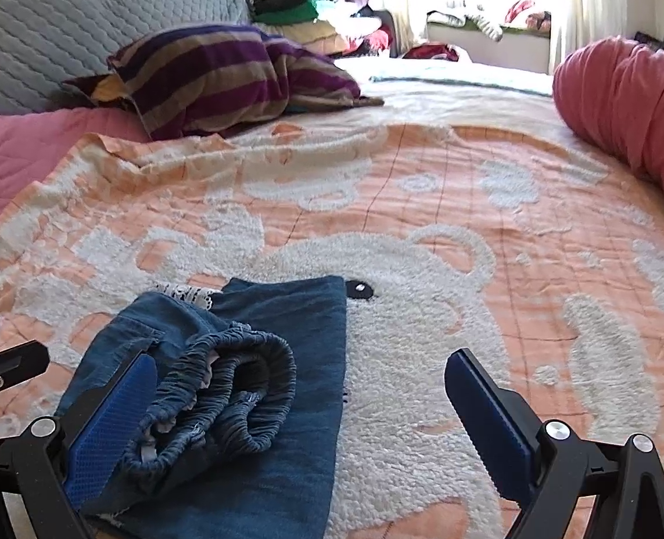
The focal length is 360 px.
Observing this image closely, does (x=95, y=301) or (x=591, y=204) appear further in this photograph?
(x=591, y=204)

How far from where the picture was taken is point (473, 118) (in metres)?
0.722

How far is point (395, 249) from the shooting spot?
0.368 meters

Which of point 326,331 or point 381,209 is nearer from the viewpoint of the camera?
point 326,331

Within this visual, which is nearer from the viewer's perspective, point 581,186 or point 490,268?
point 490,268

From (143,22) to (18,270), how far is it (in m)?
0.946

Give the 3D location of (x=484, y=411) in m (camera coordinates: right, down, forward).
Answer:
(0.042, 0.038, 0.085)

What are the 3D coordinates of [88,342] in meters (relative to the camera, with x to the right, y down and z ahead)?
(-0.231, 0.073, 0.281)

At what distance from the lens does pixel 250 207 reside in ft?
1.509

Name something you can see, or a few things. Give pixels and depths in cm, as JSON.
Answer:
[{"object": "bed", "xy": [414, 189], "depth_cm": 46.4}]

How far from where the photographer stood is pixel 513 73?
48.29 inches

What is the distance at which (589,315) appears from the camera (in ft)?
0.890

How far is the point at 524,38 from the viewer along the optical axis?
6.542 ft

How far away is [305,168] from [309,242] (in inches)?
7.21

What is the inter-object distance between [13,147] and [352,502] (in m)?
0.709

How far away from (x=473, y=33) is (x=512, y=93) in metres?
1.718

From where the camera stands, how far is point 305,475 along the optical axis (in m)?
0.174

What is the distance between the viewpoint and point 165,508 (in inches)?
5.87
